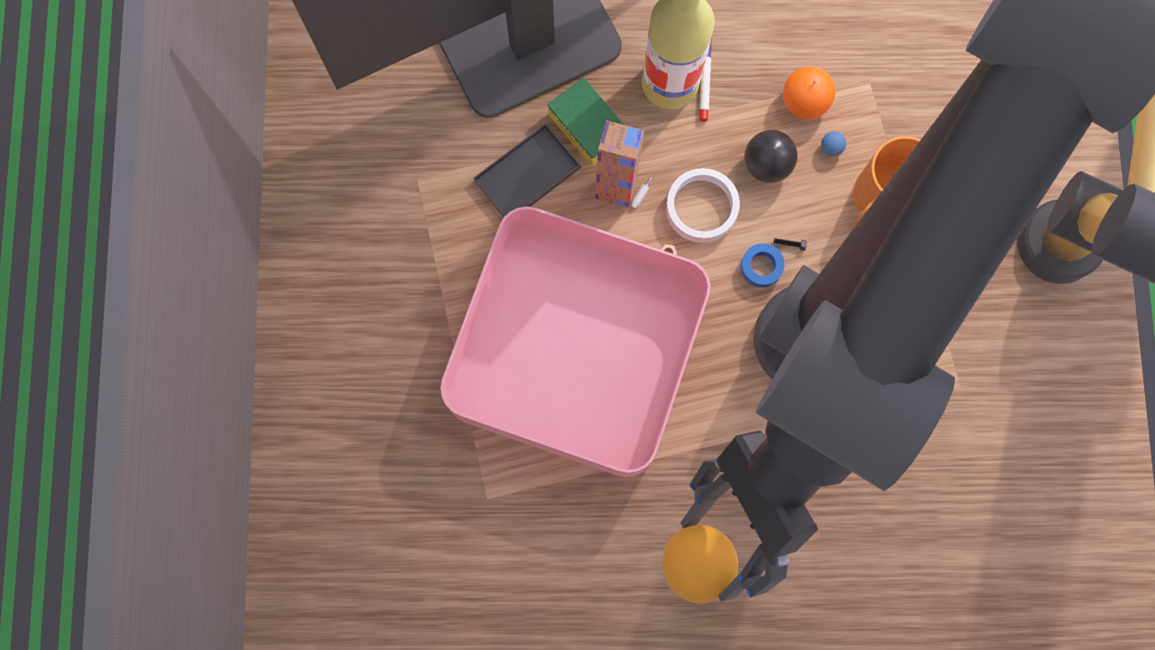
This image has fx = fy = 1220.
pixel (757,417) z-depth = 1.54 m.
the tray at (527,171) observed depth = 1.60 m.
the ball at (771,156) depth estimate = 1.54 m.
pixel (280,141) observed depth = 1.61 m.
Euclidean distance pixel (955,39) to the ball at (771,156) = 0.33 m.
